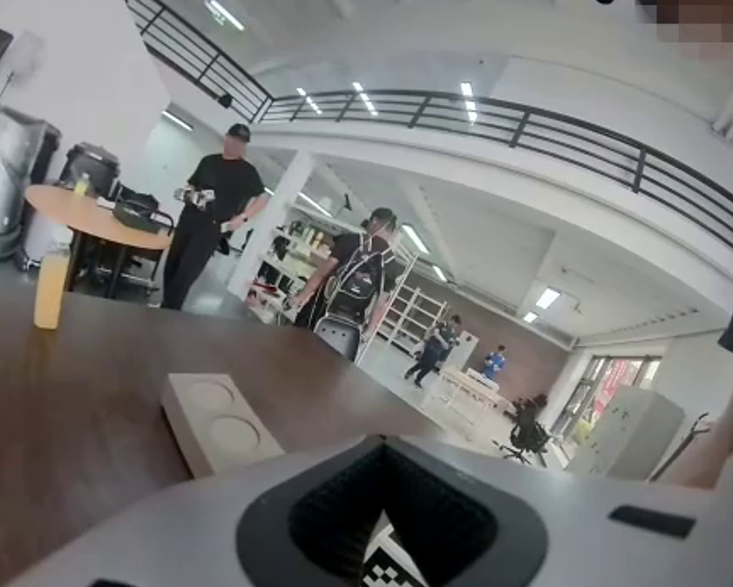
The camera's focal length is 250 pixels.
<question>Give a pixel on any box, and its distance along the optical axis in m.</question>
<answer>x=221, y=423, 0.33 meters</answer>
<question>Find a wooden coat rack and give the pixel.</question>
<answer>I can't tell, because I don't see any wooden coat rack.</answer>
